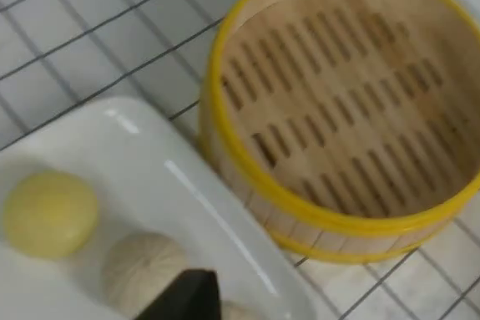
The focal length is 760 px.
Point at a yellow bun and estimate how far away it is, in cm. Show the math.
Location: (51, 203)
Endpoints: (43, 257), (57, 171)
Size in the image = √((57 − 43)² + (257 − 171)²) = 87 px
Actual size ≈ 5.4 cm
Depth = focal length × actual size / size in the image = 760 × 5.4 / 87 = 47.2 cm
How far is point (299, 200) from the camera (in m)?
0.485
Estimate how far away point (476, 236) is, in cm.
57.7
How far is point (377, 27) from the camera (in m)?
0.617
